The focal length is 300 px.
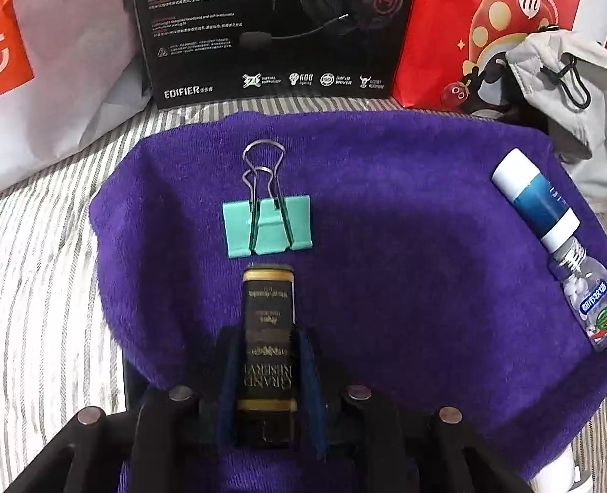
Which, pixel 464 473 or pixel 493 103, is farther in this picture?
pixel 493 103

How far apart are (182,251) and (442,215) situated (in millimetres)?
152

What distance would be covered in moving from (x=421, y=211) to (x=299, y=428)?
0.449ft

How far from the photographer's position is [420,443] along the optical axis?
0.066 m

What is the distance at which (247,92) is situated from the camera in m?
0.223

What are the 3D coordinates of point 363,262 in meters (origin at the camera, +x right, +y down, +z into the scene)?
(0.030, 0.008, 0.150)

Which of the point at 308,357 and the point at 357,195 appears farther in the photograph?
the point at 357,195

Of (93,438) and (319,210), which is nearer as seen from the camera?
(93,438)

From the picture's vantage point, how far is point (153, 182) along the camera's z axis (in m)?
0.135

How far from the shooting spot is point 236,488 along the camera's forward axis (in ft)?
0.286

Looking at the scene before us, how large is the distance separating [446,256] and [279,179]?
0.344 feet

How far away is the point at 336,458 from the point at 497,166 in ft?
0.705

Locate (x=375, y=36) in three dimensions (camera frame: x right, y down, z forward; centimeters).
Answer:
(6.4, -17.1, 19.9)

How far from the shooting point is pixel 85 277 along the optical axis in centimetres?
13.5

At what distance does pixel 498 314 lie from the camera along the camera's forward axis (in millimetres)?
143

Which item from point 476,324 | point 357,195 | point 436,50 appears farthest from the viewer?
point 436,50

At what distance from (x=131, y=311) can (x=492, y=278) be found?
185mm

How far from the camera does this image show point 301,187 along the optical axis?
0.170m

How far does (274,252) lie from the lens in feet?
0.478

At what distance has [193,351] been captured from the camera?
0.111 meters

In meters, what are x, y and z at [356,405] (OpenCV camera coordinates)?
(0.015, 0.042, 0.072)

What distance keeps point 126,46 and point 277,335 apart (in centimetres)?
21.9

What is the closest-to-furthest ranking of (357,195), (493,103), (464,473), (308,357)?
(464,473) < (308,357) < (357,195) < (493,103)
